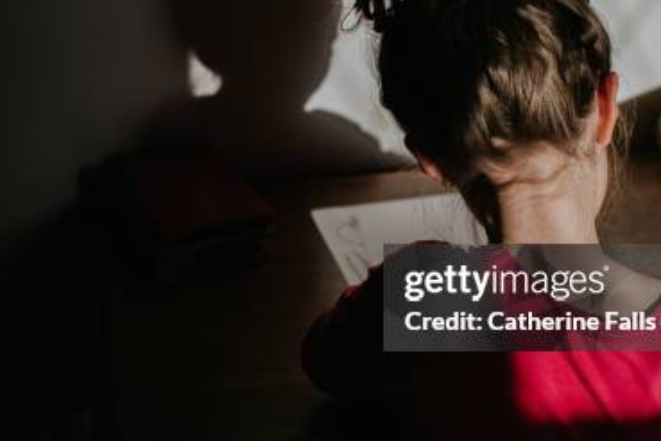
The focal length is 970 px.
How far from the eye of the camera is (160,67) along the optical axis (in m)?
1.25

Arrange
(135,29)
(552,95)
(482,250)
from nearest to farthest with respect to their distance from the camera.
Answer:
(552,95) < (482,250) < (135,29)

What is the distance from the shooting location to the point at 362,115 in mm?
1360

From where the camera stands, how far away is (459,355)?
86cm

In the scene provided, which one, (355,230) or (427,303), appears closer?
(427,303)

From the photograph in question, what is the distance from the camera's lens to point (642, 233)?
1266 millimetres

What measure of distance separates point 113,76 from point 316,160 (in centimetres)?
31

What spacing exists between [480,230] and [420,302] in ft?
0.90

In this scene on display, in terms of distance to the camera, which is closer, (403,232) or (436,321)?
(436,321)

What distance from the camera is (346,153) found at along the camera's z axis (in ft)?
4.53

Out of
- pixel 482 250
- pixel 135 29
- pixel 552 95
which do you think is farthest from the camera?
pixel 135 29

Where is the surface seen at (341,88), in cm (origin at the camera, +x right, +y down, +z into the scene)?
(1, -18, 133)

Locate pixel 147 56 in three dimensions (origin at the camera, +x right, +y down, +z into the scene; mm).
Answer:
(-235, -211, 1235)

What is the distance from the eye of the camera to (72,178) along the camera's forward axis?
1.31 meters

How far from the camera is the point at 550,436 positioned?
33.0 inches

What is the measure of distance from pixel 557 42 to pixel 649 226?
54 cm

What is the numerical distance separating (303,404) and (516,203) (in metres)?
0.31

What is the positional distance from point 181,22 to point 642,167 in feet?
2.23

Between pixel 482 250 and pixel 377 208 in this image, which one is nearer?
pixel 482 250

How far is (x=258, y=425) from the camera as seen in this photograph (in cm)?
98

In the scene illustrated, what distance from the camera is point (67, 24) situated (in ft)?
3.89

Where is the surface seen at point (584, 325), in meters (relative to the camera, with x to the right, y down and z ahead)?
(0.21, 0.09, 0.84)

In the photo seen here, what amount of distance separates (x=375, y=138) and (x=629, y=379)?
0.62 meters
